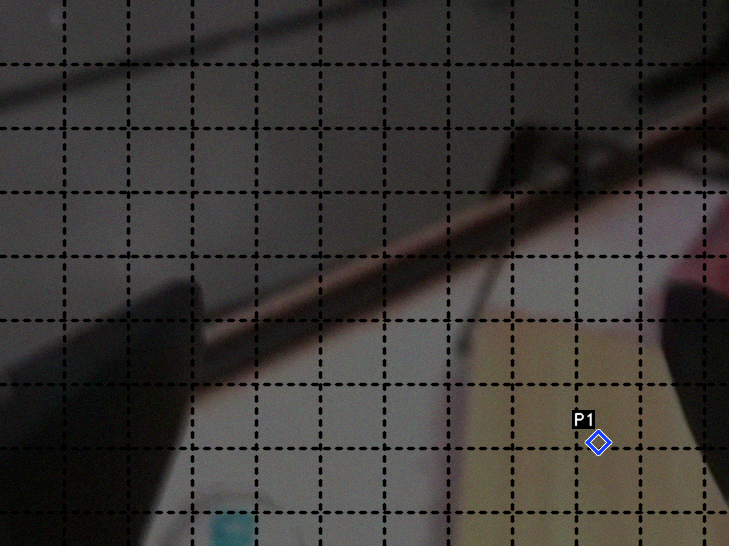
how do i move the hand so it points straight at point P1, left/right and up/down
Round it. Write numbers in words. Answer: Right by eleven centimetres and down by twenty centimetres
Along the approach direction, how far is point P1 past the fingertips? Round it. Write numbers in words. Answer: Twenty-one centimetres
